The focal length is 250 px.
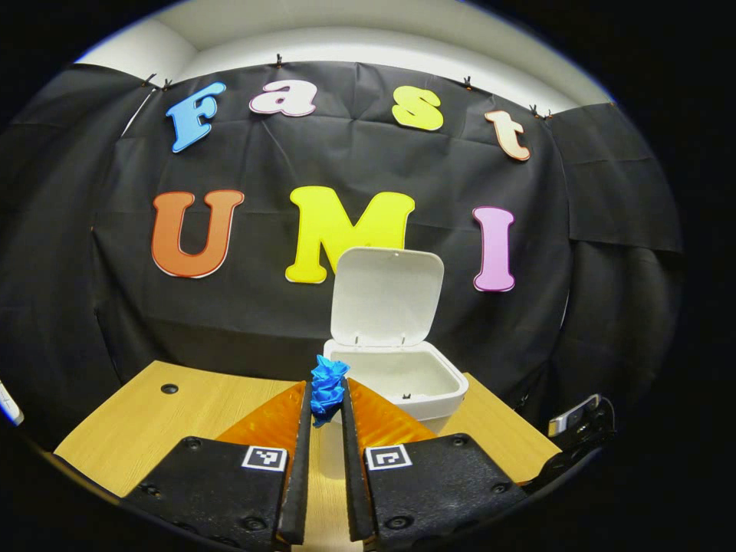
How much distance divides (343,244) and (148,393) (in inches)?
27.05

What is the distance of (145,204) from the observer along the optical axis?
466 millimetres

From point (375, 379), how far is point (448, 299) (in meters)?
0.384

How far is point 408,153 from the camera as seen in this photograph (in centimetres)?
65.0

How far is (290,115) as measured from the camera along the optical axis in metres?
0.567

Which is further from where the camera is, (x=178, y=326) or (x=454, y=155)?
(x=454, y=155)

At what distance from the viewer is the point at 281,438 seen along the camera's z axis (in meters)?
0.070

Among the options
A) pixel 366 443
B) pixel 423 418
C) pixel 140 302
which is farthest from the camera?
pixel 140 302

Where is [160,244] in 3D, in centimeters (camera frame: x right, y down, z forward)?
(-56.7, -10.6, 49.7)

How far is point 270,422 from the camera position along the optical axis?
0.081 meters

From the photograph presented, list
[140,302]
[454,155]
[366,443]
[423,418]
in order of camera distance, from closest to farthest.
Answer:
[366,443] < [423,418] < [140,302] < [454,155]

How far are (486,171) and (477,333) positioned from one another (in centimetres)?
59.2

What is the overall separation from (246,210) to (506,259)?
78.2 centimetres

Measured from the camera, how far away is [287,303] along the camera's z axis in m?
0.609

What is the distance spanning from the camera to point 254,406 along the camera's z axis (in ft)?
1.479

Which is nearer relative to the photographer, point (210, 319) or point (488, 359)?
point (210, 319)

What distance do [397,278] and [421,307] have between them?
0.075 metres

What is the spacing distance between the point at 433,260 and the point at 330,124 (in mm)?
563

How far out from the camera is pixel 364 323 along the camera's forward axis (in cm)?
40.2

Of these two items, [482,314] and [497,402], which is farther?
[482,314]

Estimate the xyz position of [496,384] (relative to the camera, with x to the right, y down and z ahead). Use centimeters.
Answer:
(51.2, 45.5, 76.3)

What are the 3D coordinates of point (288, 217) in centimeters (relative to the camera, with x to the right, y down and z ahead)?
(-20.2, -17.5, 59.6)

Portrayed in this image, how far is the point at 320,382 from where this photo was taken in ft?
0.425
